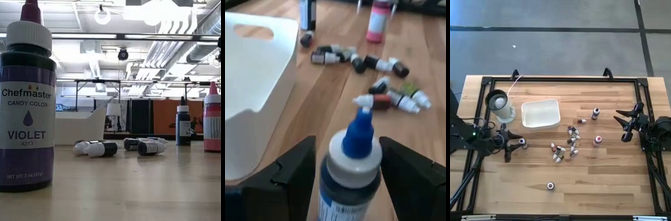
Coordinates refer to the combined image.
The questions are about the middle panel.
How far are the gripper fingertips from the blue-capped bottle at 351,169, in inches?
1.0 inches

